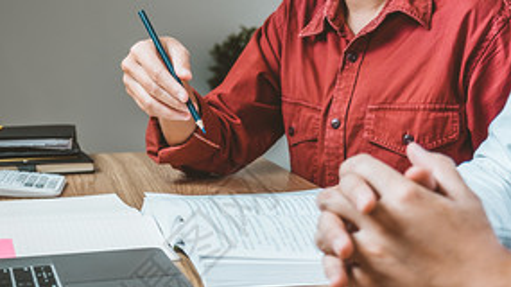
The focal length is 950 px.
Who is nearer to the camera, the spot at [291, 27] or the blue pen at [171, 67]?
Answer: That would be the blue pen at [171, 67].
Who is nearer to the camera, the spot at [174, 83] or the spot at [296, 253]?
Answer: That would be the spot at [296, 253].
Who is nearer to the camera, the spot at [47, 156] or the open notebook at [38, 228]?
Answer: That would be the open notebook at [38, 228].
Where along the depth axis is the pocket calculator at [6, 183], counting from the camera?
Answer: Looks like 107.8 centimeters.
How far is the pocket calculator at [6, 183] away from the blue pen at [171, 67]?
Answer: Roughly 22.9 centimeters in a straight line.
